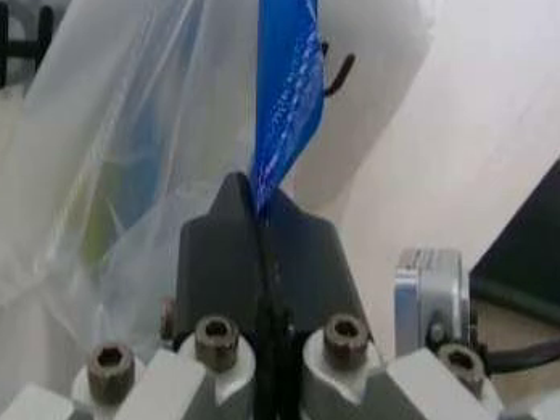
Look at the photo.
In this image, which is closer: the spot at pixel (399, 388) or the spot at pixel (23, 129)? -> spot at pixel (399, 388)
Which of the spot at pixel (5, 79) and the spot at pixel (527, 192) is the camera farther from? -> spot at pixel (527, 192)
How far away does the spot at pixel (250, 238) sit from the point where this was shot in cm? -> 12.1
